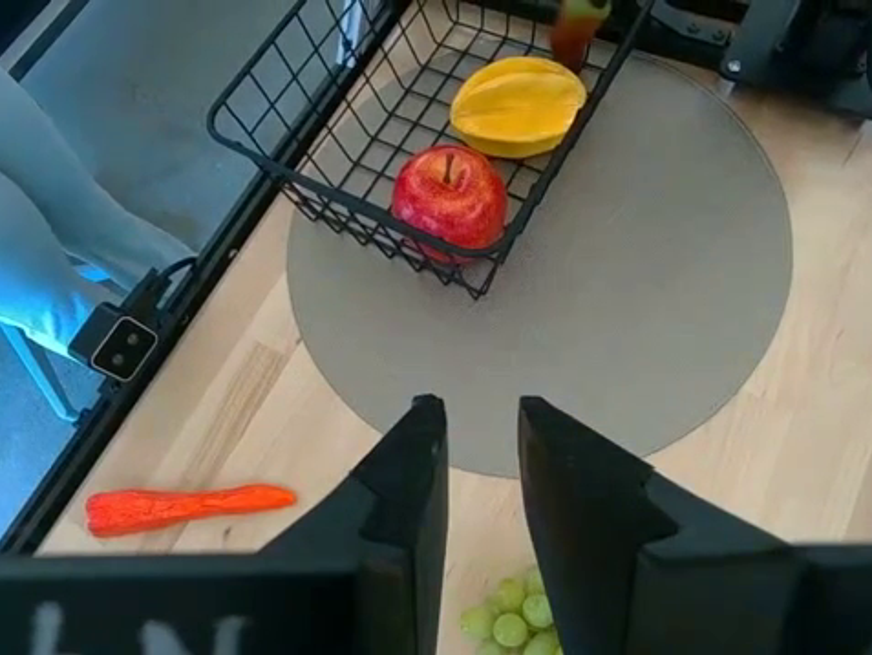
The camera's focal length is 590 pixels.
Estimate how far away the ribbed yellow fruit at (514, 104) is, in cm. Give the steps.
Physical size ≈ 8.5 cm
Edge pixels: (470, 78), (564, 135)
Size in pixels = √((564 - 470)² + (135 - 78)²) = 110 px
Distance from the camera = focal length · physical size / size in pixels = 590 · 8.5 / 110 = 45.6 cm
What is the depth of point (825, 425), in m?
0.374
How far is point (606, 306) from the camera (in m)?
0.425
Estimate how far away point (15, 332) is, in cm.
117.9
